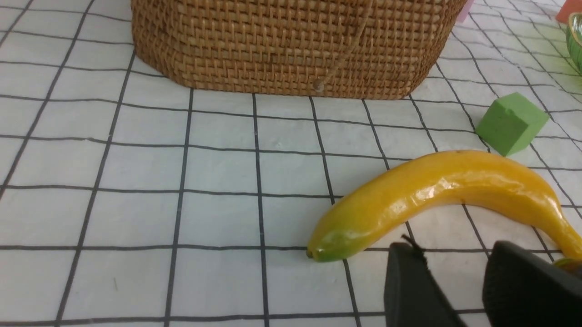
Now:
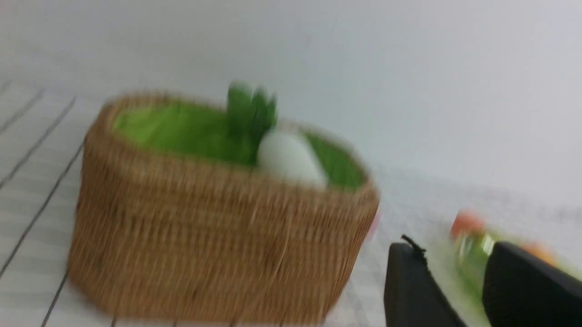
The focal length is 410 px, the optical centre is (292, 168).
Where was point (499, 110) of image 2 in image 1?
out of view
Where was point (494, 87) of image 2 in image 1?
out of view
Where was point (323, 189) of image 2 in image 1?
out of view
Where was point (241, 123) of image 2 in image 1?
out of view
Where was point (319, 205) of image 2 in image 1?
out of view
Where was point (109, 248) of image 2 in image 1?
[172, 7]
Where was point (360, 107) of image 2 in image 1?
out of view
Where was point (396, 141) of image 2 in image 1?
out of view
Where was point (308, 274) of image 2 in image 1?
[397, 38]
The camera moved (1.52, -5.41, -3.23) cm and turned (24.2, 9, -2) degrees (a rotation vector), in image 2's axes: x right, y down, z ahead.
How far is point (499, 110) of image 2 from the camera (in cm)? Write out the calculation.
Same point in image 1: out of view, so can't triangulate
Depth by eye ≈ 82.3 cm
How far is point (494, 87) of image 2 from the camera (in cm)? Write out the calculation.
Same point in image 1: out of view, so can't triangulate
Depth by eye ≈ 79.5 cm
